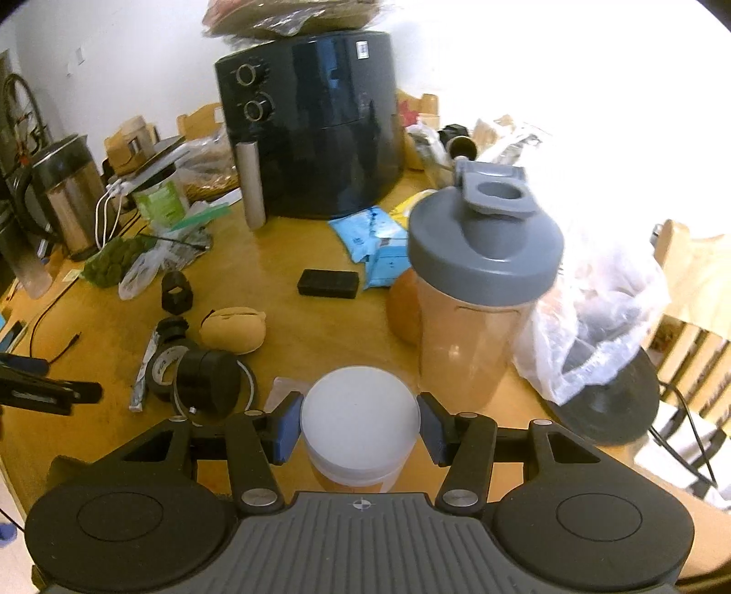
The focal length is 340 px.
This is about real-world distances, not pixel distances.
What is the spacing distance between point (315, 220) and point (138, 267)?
297mm

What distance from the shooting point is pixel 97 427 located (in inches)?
11.41

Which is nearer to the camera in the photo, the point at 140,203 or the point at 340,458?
the point at 340,458

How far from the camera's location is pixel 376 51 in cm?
37.7

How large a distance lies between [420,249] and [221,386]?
20.8 cm

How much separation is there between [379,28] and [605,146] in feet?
1.709

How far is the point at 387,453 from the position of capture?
0.118 m

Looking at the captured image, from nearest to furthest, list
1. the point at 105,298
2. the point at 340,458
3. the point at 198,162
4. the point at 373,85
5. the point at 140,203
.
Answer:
the point at 340,458
the point at 373,85
the point at 105,298
the point at 140,203
the point at 198,162

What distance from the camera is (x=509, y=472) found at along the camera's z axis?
9.35 inches

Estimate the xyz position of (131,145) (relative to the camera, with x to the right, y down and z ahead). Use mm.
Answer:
(-367, -274, 403)

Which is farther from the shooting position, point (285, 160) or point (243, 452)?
point (285, 160)

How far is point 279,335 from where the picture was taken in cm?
36.3

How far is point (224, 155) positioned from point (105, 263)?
0.353 meters

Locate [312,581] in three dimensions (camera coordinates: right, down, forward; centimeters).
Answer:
(-0.7, 3.7, 3.7)

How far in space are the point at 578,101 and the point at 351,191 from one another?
0.496 m

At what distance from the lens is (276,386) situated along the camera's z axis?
1.016 feet

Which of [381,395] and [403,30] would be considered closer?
[381,395]

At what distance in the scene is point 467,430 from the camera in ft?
0.293

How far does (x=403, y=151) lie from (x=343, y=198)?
0.188 metres

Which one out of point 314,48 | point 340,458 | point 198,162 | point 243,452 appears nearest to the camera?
point 243,452

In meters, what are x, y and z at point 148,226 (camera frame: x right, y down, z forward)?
(-0.401, -0.172, 0.539)

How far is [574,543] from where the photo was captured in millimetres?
39

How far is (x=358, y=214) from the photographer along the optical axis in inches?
19.23
